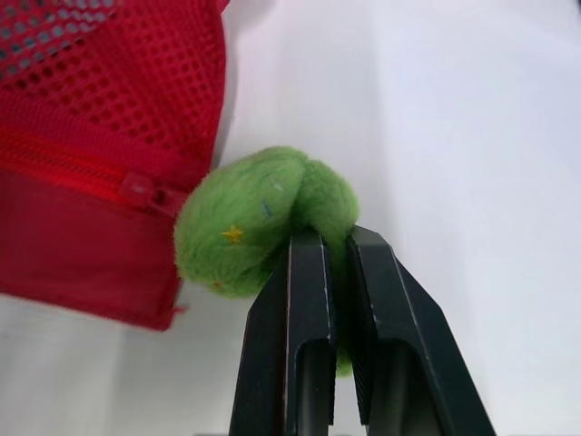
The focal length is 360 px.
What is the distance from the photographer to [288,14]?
17.7 cm

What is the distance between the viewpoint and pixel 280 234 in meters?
0.09

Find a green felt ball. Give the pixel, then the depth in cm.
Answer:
(253, 218), 8.6 cm

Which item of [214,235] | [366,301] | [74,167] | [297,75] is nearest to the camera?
[366,301]

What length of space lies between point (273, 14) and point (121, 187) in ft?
0.38

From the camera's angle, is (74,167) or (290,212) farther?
(74,167)

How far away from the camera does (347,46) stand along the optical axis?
185 millimetres

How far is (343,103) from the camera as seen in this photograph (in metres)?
0.17

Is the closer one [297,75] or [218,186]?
[218,186]

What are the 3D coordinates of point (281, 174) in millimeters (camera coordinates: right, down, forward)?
(-2, -11, 90)

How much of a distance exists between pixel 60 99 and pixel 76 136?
0.047 feet

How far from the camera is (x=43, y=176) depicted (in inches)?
4.49

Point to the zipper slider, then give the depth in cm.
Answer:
[141, 192], 11.6 cm

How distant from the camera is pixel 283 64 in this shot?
161 mm

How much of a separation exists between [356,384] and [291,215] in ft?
0.14

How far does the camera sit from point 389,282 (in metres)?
0.07

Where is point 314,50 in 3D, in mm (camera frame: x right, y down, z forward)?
(12, -82, 174)

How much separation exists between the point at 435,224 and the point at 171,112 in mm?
120

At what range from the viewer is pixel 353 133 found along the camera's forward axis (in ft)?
0.53
